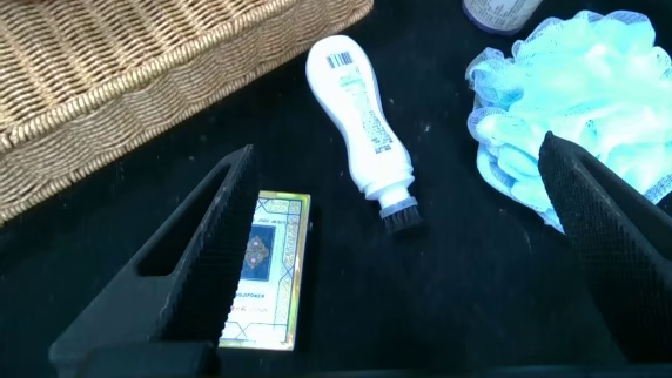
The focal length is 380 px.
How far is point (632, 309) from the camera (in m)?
0.08
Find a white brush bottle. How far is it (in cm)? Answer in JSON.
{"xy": [341, 74], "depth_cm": 26.8}
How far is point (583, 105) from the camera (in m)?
0.22
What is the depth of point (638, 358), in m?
0.08
